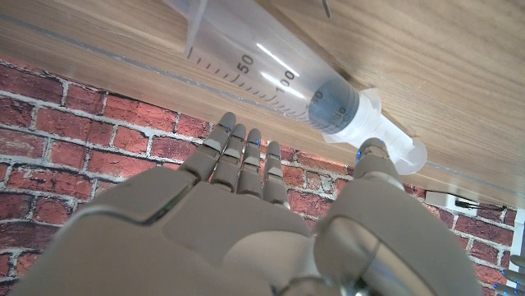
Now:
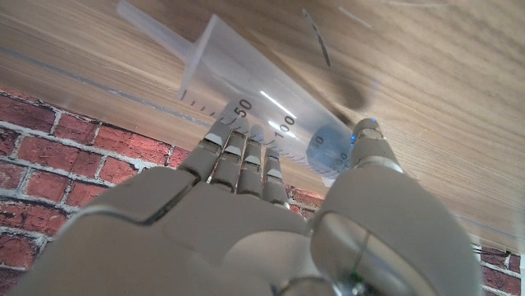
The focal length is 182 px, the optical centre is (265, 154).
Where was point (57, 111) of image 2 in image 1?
[63, 82]
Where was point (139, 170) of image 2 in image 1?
[149, 138]
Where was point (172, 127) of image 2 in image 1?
[177, 92]
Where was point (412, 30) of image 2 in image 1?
out of view
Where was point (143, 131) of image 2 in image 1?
[148, 99]
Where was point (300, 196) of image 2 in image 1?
[304, 159]
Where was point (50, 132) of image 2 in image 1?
[61, 104]
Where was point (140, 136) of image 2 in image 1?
[146, 104]
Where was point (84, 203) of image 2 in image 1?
[103, 169]
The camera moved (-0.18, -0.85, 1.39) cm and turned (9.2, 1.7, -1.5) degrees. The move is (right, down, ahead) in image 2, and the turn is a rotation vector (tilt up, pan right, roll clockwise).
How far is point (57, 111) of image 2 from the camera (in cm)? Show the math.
Same point in image 1: (63, 82)
Lens distortion: small, but non-square pixels can throw off triangulation
Depth ≈ 47.5 cm
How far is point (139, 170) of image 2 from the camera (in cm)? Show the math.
Same point in image 1: (149, 138)
Lens distortion: small
Corrected for the turn = (149, 138) rotated by (-9.2, -1.7, 1.5) degrees = (142, 164)
Parallax in y = 164 − 170 = -6 px, too small to triangulate
Depth ≈ 48.8 cm
